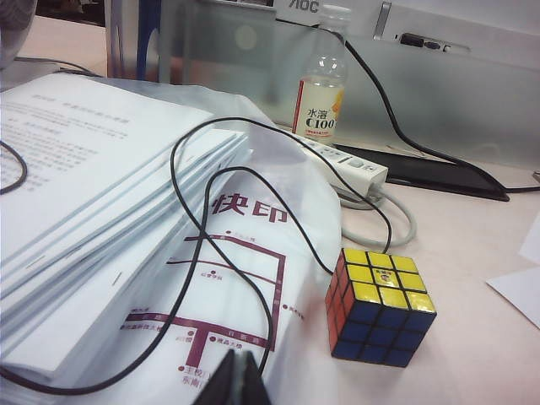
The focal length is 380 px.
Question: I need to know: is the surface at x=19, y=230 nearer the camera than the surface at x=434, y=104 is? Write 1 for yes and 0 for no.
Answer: 1

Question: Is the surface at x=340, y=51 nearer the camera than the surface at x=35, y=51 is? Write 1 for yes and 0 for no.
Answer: 1

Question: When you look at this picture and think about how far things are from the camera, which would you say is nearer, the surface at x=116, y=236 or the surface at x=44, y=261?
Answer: The surface at x=44, y=261.

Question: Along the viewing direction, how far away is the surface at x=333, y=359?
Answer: Approx. 27.2 centimeters.

